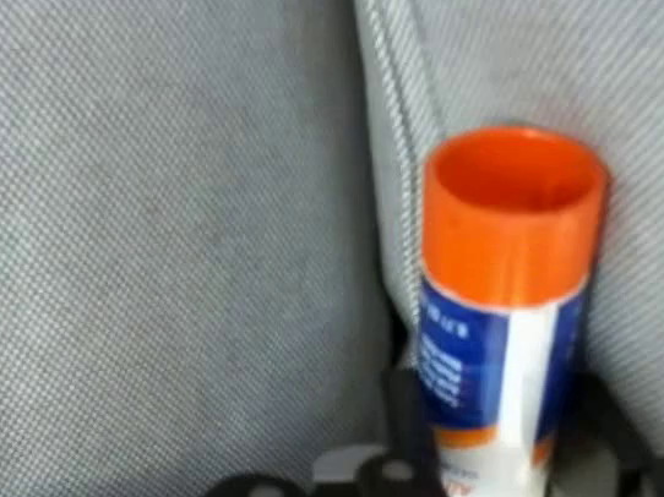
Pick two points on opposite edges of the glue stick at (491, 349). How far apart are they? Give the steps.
Physical size ≈ 2.6 cm
Endpoints: (415, 334), (573, 366)
Size in the image = √((573 - 415)² + (366 - 334)²) = 161 px
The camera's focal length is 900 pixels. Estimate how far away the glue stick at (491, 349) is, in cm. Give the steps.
Distance from the camera = focal length × physical size / size in the image = 900 × 2.6 / 161 = 14.5 cm
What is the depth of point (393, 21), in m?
0.150
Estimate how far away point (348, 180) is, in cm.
19.9
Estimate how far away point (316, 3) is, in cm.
18.3
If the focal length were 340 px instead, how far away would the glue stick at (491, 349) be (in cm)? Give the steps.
Distance from the camera = focal length × physical size / size in the image = 340 × 2.6 / 161 = 5.5 cm
